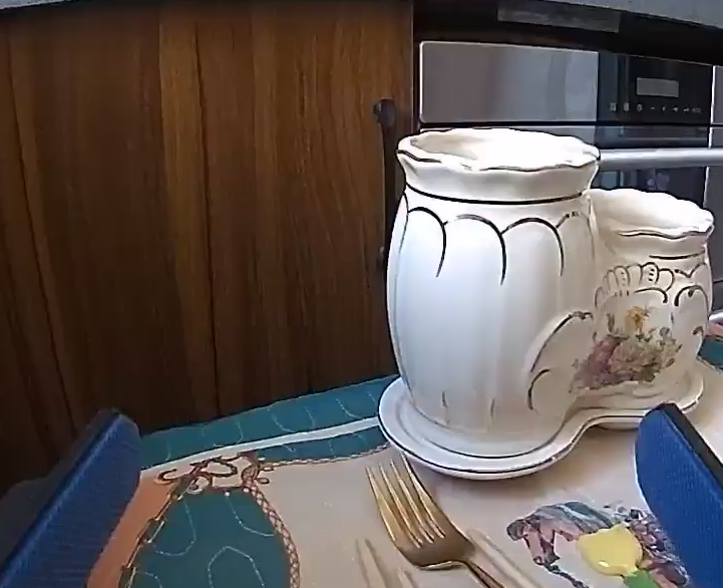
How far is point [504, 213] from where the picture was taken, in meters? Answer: It's 0.22 meters away.
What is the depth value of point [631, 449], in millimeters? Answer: 291 millimeters, roughly.
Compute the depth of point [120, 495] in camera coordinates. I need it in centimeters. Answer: 10 centimeters or so.
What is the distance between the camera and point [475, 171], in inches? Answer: It's 9 inches away.
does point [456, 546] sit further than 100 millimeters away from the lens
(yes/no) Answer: Yes.
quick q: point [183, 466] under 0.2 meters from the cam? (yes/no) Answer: No.
